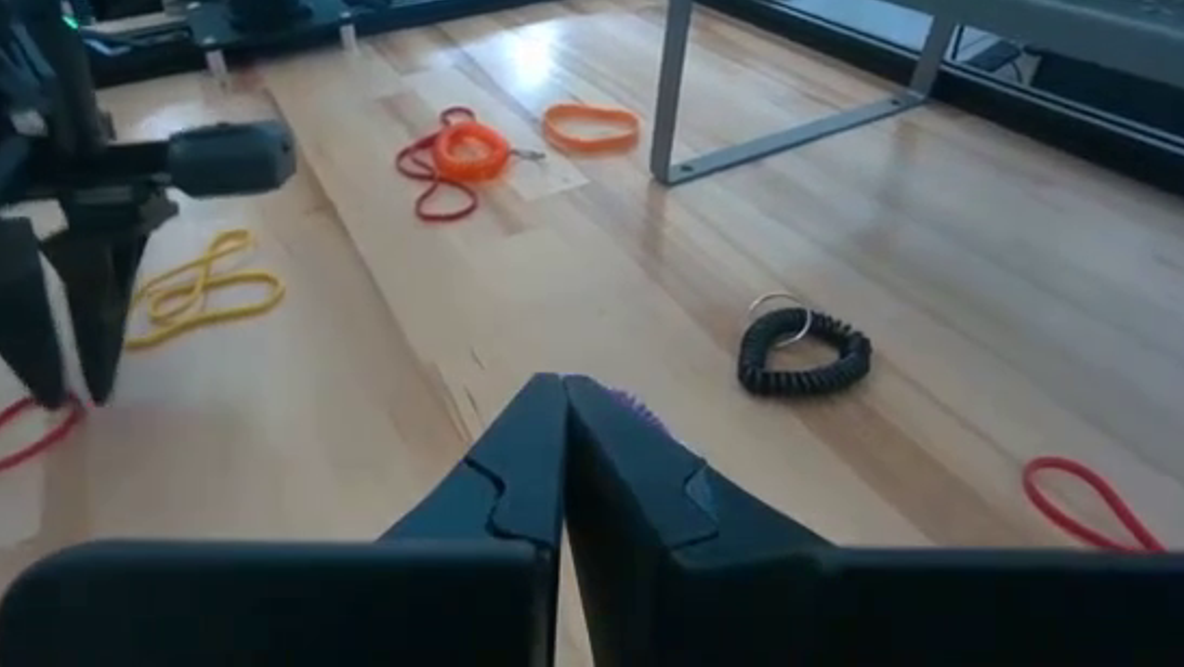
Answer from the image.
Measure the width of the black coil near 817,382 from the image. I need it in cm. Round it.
5 cm.
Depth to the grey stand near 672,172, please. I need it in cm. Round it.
39 cm.
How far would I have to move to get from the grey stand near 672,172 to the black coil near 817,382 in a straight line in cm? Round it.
17 cm.
